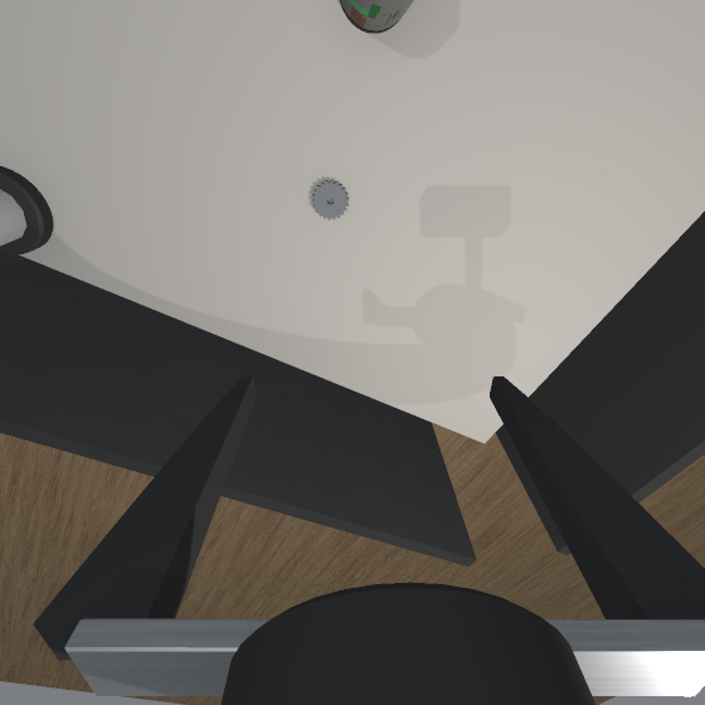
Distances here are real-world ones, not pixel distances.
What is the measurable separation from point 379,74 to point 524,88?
0.15 metres

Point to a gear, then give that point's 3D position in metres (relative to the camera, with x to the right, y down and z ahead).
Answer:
(327, 193), at (-0.027, -0.174, 0.424)

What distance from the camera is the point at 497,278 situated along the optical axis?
1.621 feet

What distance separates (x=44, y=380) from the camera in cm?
46.2

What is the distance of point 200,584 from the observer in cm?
235.4

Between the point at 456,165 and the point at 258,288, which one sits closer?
the point at 456,165

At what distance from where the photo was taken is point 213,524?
6.764ft

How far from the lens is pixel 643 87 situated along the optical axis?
15.49 inches

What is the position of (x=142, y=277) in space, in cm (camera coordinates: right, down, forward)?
(-25.5, -9.1, 47.1)

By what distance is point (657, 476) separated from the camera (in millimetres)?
456

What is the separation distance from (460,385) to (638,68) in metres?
0.41

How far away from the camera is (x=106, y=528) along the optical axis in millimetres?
2036

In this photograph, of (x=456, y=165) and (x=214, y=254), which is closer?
(x=456, y=165)

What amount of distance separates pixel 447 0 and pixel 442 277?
0.870 feet

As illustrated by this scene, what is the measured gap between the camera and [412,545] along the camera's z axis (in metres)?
0.55

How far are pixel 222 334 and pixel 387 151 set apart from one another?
0.990 ft

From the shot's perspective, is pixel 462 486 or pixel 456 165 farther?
pixel 462 486

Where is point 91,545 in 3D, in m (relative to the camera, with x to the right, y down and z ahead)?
(-1.421, 1.051, 2.106)
